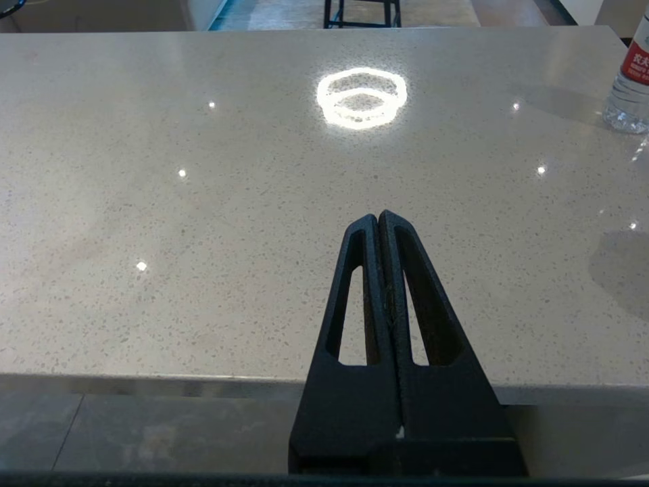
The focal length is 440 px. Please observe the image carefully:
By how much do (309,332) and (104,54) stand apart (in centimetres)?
60.6

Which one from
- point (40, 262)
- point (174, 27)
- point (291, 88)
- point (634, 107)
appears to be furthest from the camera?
point (174, 27)

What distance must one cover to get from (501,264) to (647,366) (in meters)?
0.13

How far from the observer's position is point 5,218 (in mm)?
453

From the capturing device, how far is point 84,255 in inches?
16.31

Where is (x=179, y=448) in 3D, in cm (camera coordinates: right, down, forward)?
(-36.3, 51.5, 109.0)

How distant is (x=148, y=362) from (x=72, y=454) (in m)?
1.00

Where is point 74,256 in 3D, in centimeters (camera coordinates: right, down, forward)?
(-23.5, 1.2, 41.5)

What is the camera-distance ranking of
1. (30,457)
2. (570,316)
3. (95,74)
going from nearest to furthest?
(570,316) → (95,74) → (30,457)

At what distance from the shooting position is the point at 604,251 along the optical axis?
0.38 meters

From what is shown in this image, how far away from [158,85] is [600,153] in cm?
57.8

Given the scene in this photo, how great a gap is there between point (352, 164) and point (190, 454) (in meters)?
0.93

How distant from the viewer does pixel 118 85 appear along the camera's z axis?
622 millimetres

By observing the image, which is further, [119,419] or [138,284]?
[119,419]

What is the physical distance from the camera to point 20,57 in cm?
69.5

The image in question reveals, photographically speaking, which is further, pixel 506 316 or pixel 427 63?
pixel 427 63

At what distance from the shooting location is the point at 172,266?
0.40 metres

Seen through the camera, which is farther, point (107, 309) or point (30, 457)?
point (30, 457)

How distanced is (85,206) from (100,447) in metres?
0.90

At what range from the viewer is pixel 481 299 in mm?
357

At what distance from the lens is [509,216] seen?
1.365ft

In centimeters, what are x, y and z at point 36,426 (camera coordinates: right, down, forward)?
(-75.0, 47.7, 114.4)

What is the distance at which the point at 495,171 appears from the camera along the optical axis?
0.46 meters
